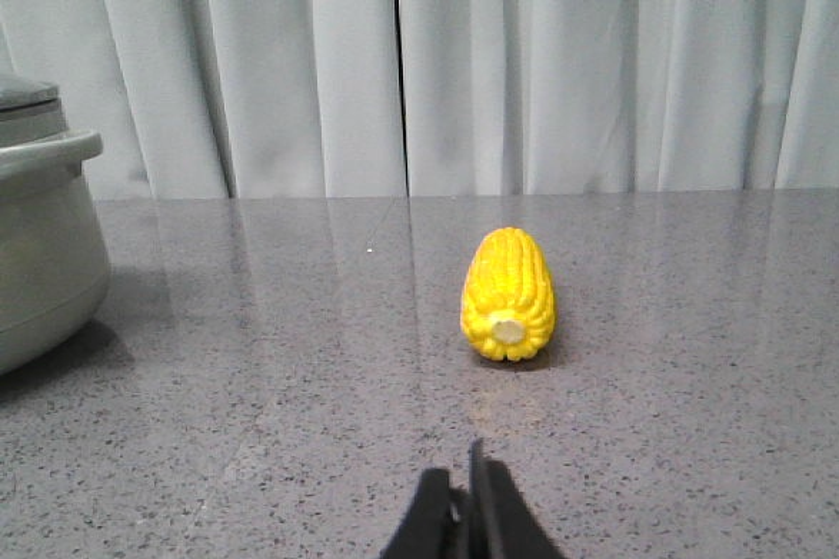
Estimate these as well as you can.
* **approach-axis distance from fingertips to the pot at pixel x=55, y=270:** 26.0 centimetres
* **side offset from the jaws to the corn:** 2.3 centimetres right
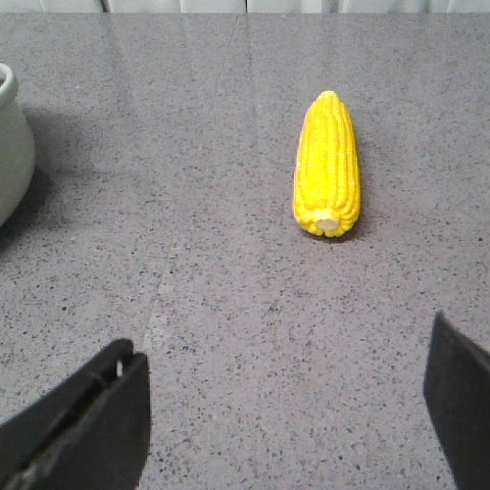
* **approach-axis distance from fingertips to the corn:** 26.9 centimetres
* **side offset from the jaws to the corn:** 3.4 centimetres right
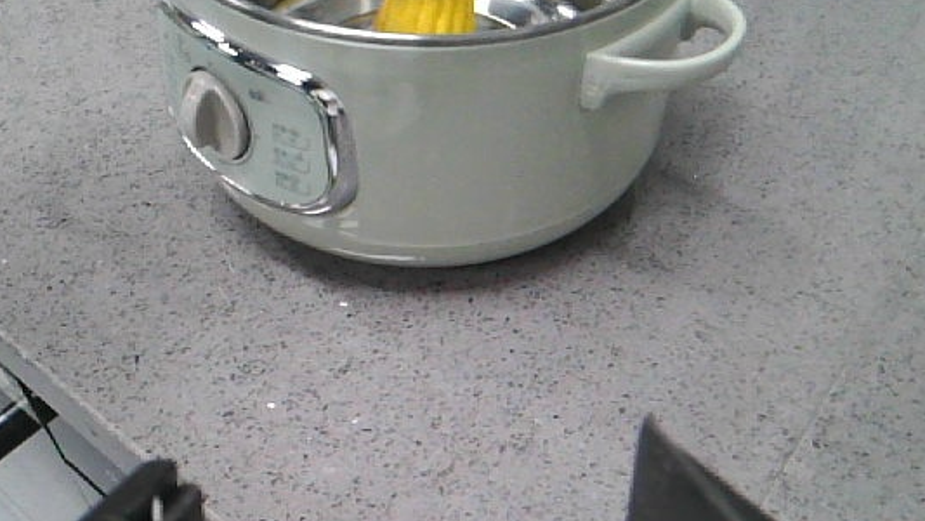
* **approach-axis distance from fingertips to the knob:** 25.7 centimetres
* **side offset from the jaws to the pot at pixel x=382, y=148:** 0.9 centimetres left
